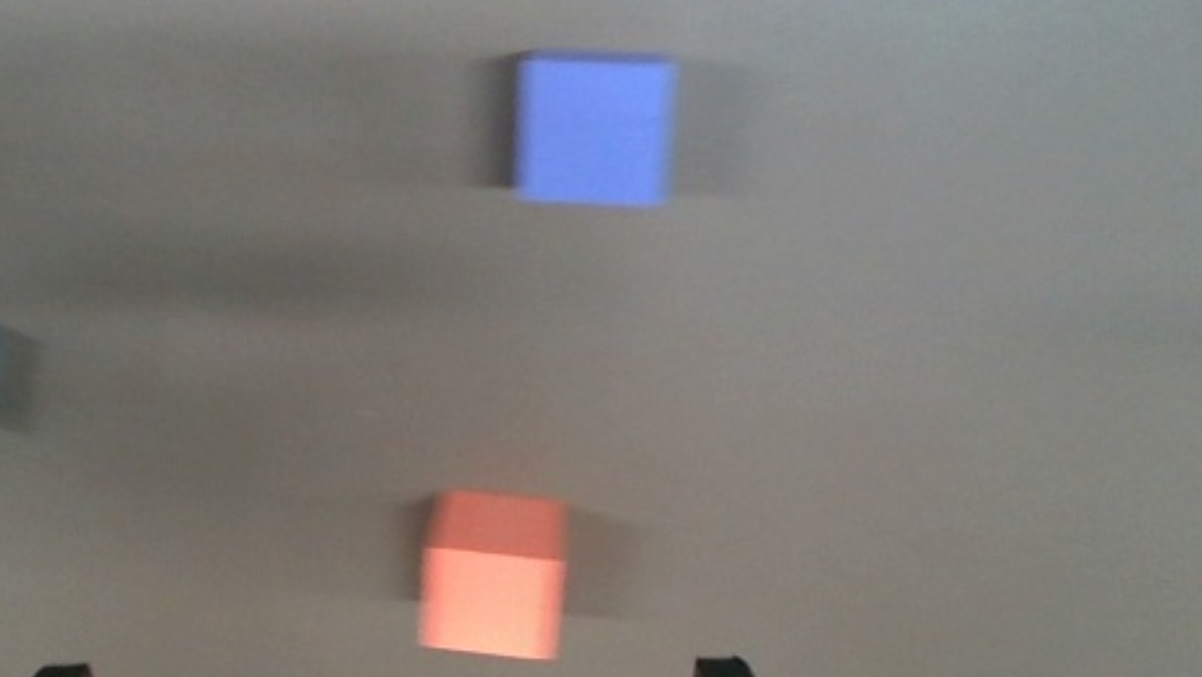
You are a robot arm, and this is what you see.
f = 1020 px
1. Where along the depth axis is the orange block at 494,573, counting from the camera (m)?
0.513 metres
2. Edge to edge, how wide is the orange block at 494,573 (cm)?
7.3 centimetres
